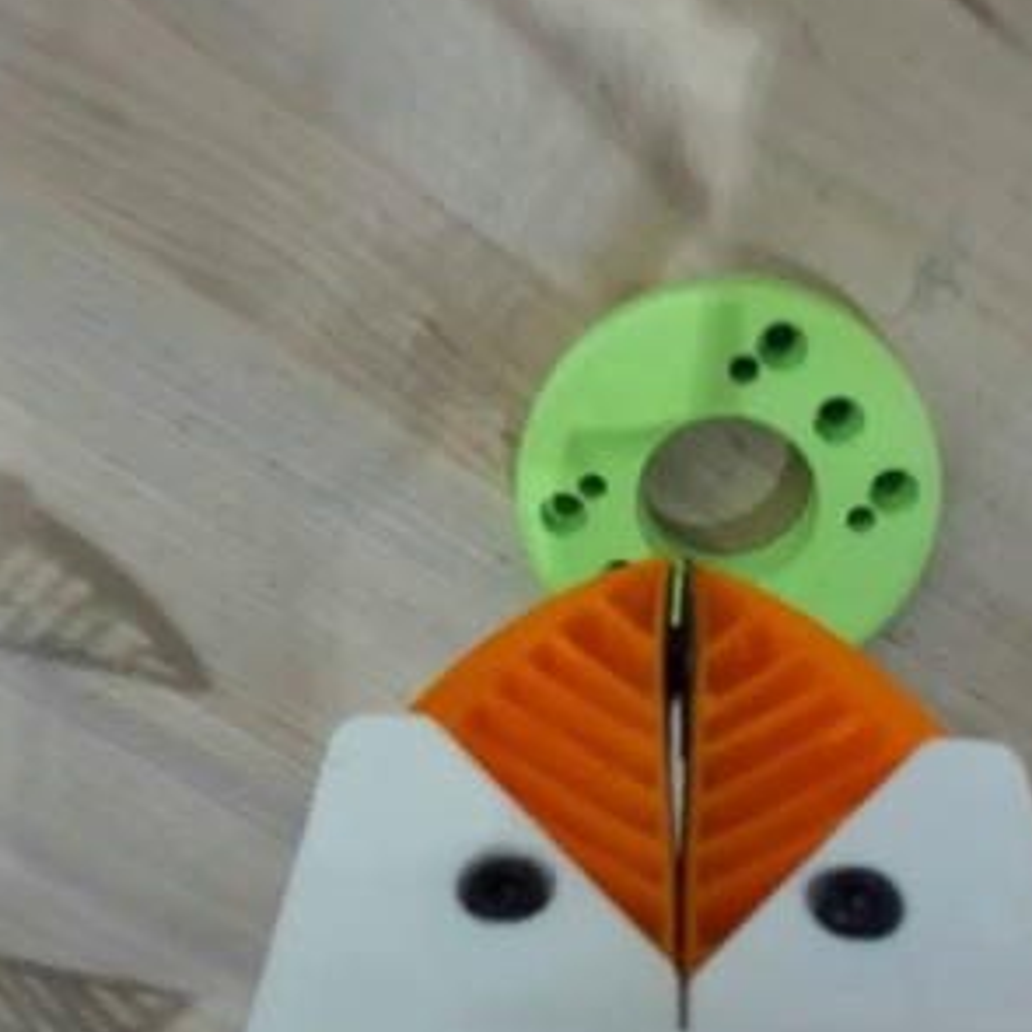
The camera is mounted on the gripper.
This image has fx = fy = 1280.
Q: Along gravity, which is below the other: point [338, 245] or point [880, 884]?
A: It's point [338, 245].
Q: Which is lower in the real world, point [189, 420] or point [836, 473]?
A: It's point [189, 420].
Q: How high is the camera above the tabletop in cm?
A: The camera is at 26.6 centimetres.
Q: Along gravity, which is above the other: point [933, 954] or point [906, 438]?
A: It's point [933, 954].
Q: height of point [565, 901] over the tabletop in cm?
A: Its height is 17.6 centimetres.
